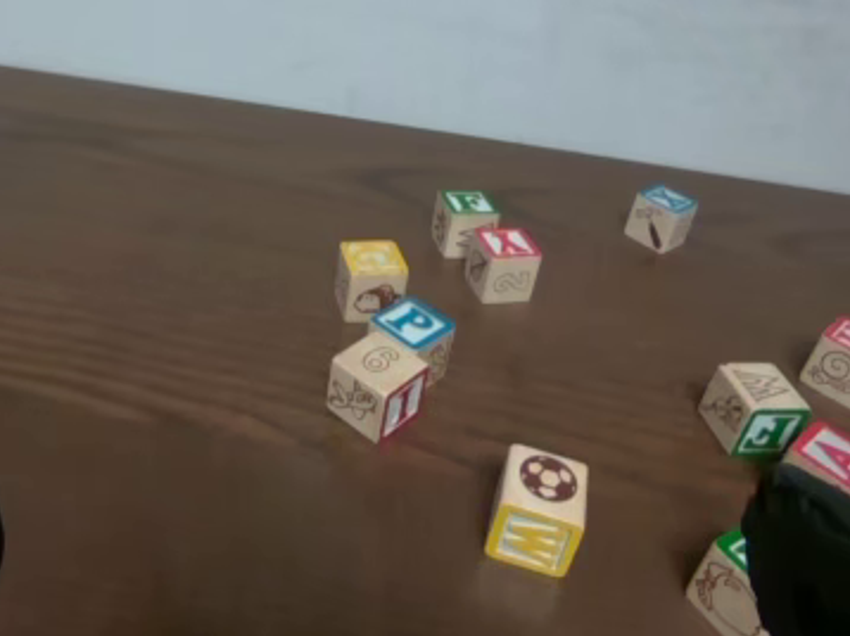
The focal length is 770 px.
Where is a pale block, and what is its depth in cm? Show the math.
Location: (537, 525)
Edge pixels: (525, 566), (555, 456)
Size in pixels = √((555 - 525)² + (566 - 456)²) = 114 px
True size ≈ 4.1 cm
Depth = focal length · true size / size in pixels = 770 · 4.1 / 114 = 27.7 cm
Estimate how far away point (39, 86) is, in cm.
60.3
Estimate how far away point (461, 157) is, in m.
0.583
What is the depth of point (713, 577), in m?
0.267
